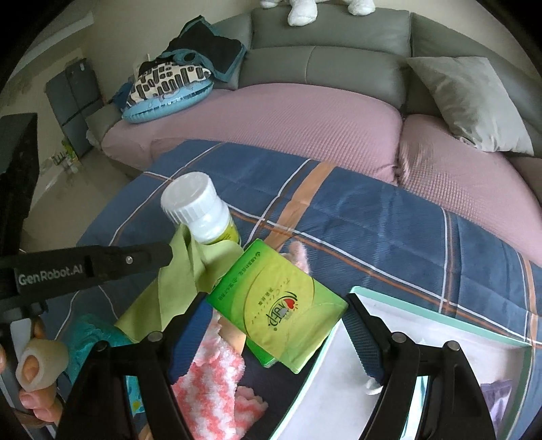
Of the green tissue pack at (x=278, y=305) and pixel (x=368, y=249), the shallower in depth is the green tissue pack at (x=278, y=305).
